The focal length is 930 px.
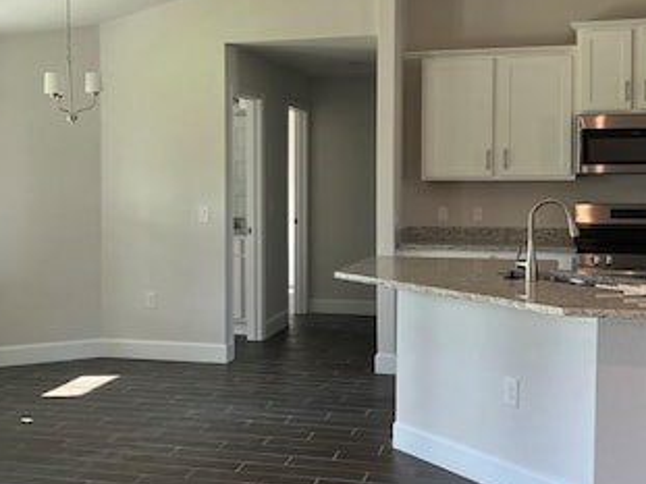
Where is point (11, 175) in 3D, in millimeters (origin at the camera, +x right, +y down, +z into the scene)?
(-2260, -482, 6576)

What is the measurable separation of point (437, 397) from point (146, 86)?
135 inches

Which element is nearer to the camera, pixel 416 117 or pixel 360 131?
pixel 416 117

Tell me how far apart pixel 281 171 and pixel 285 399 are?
2984 millimetres

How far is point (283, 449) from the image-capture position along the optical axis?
4.76 meters

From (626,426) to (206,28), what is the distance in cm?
420

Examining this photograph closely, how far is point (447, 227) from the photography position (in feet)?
23.1

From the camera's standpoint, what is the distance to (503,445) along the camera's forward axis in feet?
13.9

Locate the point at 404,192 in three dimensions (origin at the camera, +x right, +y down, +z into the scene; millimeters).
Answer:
(591, -374, 7000)

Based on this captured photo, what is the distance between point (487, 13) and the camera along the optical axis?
688 centimetres

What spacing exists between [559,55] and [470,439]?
318cm

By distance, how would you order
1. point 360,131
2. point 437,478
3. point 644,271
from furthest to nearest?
1. point 360,131
2. point 644,271
3. point 437,478

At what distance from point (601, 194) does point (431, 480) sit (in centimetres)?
322

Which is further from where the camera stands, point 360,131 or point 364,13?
point 360,131

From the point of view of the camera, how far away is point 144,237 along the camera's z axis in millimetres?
6901

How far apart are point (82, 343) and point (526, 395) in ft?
12.7

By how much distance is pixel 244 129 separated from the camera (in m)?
7.76

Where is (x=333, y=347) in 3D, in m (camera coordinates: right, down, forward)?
(0.07, 0.84, 7.54)

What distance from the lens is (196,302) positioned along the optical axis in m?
6.87

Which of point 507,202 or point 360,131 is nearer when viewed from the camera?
point 507,202

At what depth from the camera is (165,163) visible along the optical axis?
22.4 feet

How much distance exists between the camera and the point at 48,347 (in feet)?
22.2

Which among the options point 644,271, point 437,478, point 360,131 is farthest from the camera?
point 360,131
